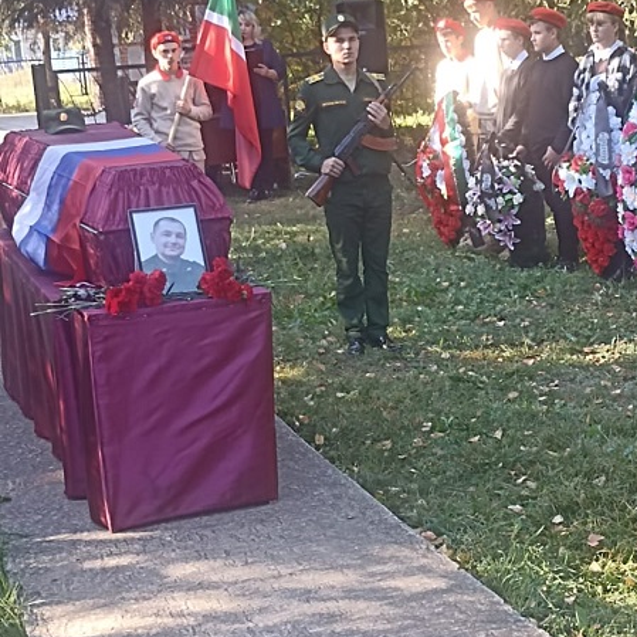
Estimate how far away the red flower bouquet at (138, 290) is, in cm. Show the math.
Opposite edges: (103, 301), (165, 283)
Real size ≈ 23.6 cm
Size in pixels = √((165 - 103)² + (301 - 283)²) = 65 px
Focal length ≈ 1400 px
Depth = focal length · real size / size in pixels = 1400 · 23.6 / 65 = 508.3 cm
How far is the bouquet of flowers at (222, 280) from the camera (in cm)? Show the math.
Opposite edges: (214, 261), (248, 298)
Real size ≈ 19.2 cm
Size in pixels = √((248 - 214)² + (298 - 261)²) = 50 px
Depth = focal length · real size / size in pixels = 1400 · 19.2 / 50 = 537.6 cm
